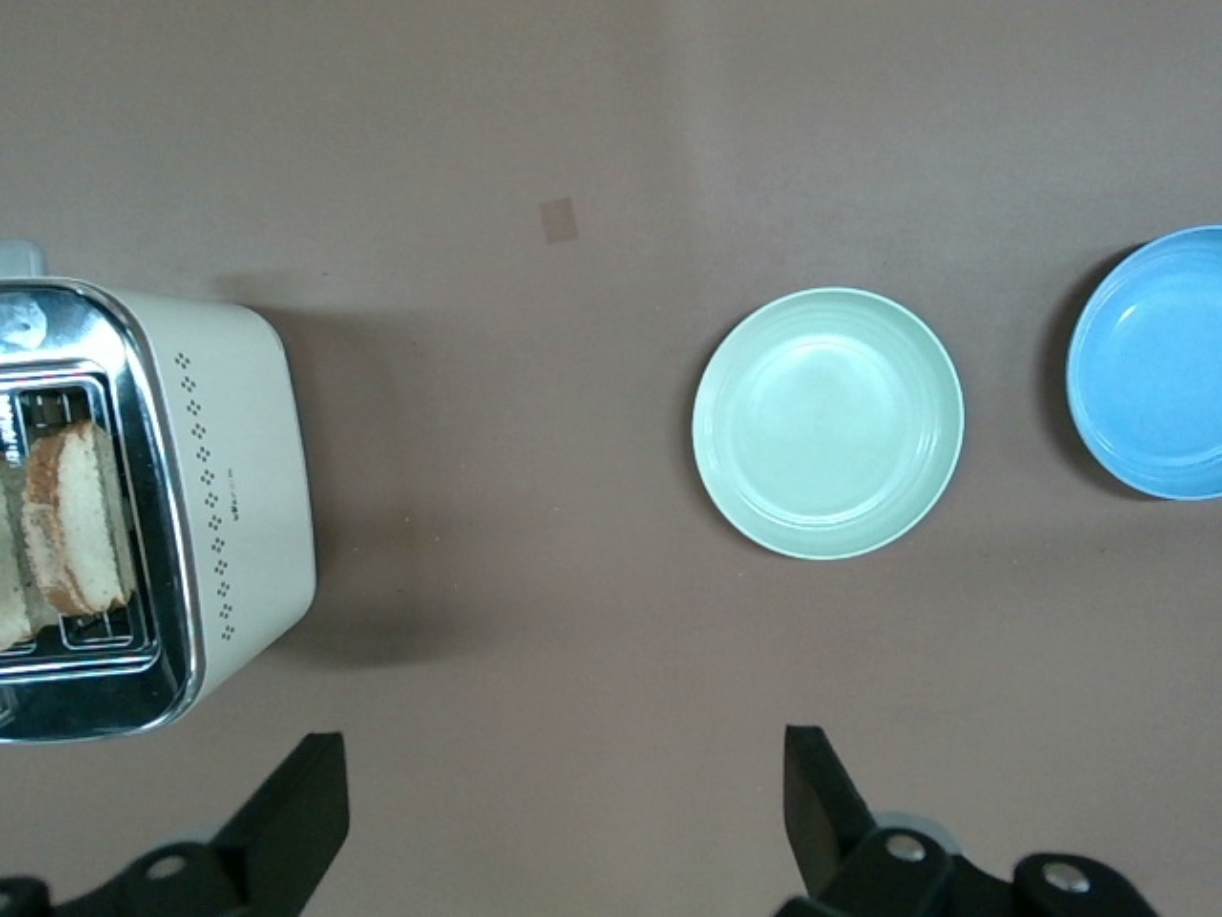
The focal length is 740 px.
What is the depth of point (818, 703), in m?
0.594
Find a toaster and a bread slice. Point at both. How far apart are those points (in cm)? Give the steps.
Toaster: pixel (180, 377), depth ≈ 40.3 cm
Bread slice: pixel (79, 549), depth ≈ 37.5 cm
Difference across the image ≈ 9.8 cm
Depth difference = 40.3 − 37.5 = 2.8 cm
Distance = √(difference across the image² + depth difference²) = √(9.8² + 2.8²) = 10.2 cm
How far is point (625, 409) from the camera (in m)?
0.560
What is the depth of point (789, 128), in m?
0.532
